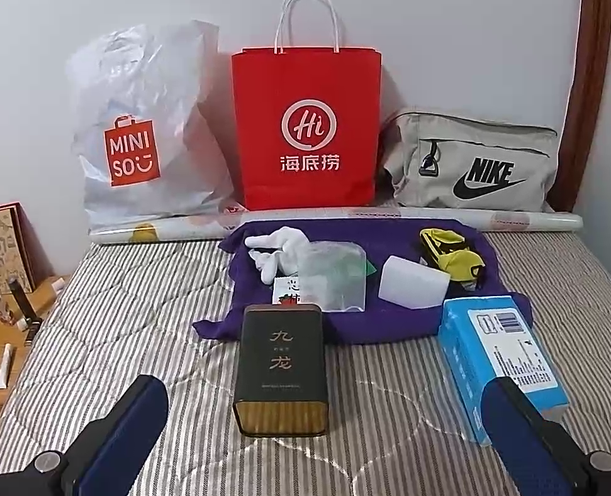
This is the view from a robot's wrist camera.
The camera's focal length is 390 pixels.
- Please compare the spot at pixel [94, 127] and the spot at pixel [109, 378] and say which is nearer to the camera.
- The spot at pixel [109, 378].
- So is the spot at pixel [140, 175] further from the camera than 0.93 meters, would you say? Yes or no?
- No.
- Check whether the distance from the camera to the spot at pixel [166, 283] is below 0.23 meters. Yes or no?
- No.
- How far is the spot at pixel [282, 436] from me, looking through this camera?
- 0.327 meters.
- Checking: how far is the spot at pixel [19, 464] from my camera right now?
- 0.271 meters.
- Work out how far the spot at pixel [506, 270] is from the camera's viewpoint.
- 0.538 meters.
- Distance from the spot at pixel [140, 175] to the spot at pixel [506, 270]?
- 0.576 meters.
